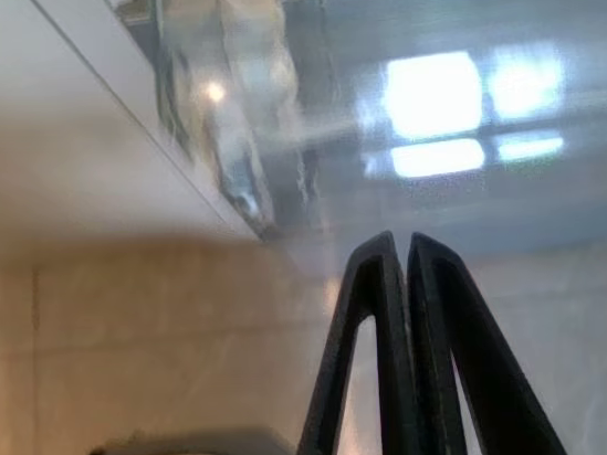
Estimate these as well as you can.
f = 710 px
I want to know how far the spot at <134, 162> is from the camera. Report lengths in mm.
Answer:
Depth: 898 millimeters.
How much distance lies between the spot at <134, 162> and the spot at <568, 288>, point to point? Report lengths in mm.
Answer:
It's about 707 millimeters.
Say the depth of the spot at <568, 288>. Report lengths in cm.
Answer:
I'd say 115.2 centimeters.
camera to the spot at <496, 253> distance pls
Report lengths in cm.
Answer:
About 118.4 centimeters from the camera.
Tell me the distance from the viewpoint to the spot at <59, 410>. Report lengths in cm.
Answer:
That's 121.7 centimeters.
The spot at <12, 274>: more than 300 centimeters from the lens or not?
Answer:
No.
